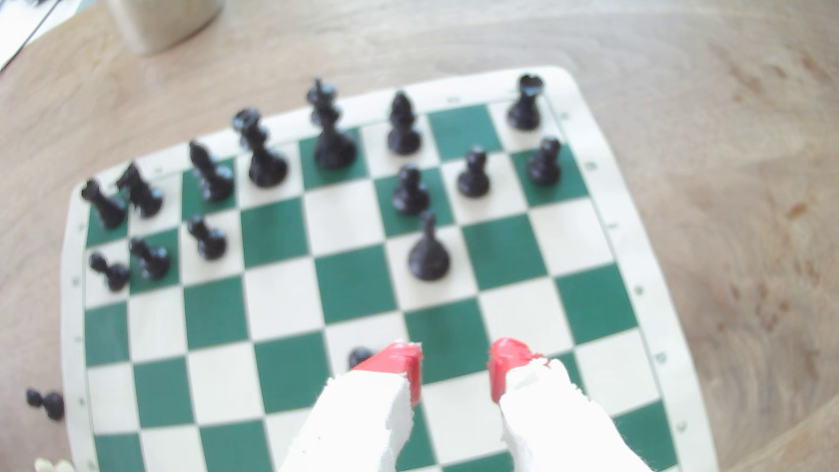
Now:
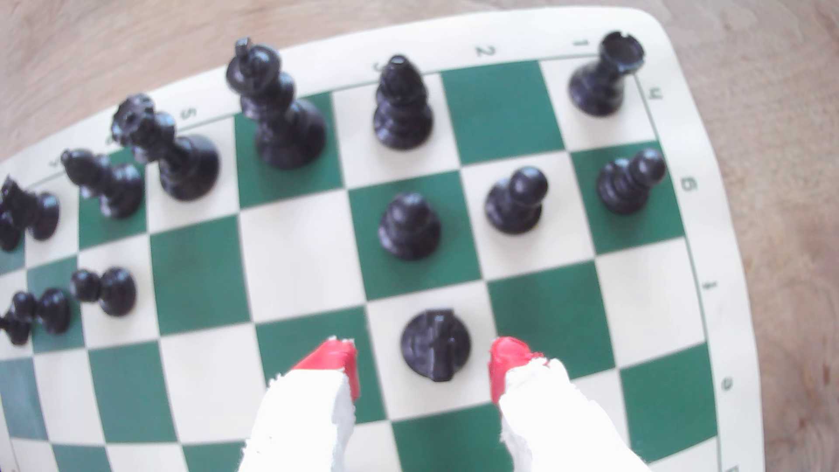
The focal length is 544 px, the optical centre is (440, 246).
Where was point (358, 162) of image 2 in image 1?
[378, 164]
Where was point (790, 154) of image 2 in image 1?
[676, 145]
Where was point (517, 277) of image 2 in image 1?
[478, 224]
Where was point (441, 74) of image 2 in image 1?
[426, 115]
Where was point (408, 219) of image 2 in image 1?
[410, 176]
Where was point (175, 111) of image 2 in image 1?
hidden
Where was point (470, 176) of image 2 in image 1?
[446, 169]
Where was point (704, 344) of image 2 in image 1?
[614, 262]
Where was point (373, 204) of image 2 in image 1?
[388, 186]
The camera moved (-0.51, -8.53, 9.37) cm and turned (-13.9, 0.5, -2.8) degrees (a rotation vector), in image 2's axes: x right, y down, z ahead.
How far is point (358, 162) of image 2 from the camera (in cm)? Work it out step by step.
Same point in image 1: (378, 164)
Lens distortion: small
Without the rotation = (378, 164) rotated by (13.9, -0.5, 2.8) degrees = (376, 17)
Shift in y = 17 - 162 = -145 px
Pixels from centre = 17 - 246 = -229 px
Depth = (focal length * move down - pixels from centre * move ahead) / shift = (544 * (-8.53) - (-229) * 9.37) / (-145) = (-4640.32 - (-2145.73)) / (-145) = -2494.59 / (-145) = 17.2 cm
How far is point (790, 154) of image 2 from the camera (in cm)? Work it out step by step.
Same point in image 1: (676, 145)
Lens distortion: too large to triangulate
Estimated depth ~ 18.3 cm
